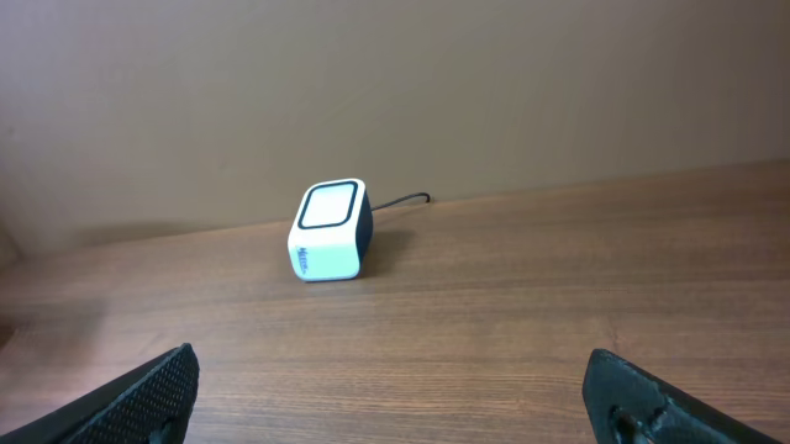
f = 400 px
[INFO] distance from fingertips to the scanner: 39 centimetres
